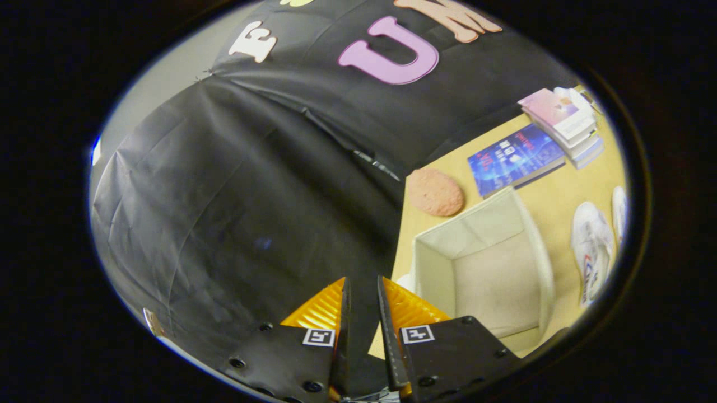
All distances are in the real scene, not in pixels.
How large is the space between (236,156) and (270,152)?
12.4 centimetres

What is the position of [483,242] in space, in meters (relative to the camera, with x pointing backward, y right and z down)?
(-0.296, 0.231, 0.075)

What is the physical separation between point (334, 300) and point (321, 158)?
65.1cm

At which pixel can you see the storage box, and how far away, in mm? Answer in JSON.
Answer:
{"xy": [484, 263], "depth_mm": 293}

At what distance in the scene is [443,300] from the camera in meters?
0.263

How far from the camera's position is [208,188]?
400 mm

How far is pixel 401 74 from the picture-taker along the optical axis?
464 millimetres

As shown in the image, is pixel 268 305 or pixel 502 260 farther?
pixel 268 305

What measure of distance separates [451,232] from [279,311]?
1.712 ft

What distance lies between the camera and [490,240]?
0.949ft

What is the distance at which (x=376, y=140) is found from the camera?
2.399ft

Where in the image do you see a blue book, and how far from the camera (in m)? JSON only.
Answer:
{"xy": [515, 158], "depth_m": 0.320}

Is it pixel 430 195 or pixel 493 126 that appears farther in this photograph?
pixel 493 126

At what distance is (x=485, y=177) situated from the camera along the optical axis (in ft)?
1.268

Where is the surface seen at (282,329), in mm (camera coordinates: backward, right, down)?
(-61, -37, 64)

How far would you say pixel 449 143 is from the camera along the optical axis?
0.665m

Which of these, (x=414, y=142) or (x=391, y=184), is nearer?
(x=414, y=142)

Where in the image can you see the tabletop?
[546, 201]

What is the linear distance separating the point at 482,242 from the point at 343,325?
324mm

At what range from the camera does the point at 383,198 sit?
814 millimetres
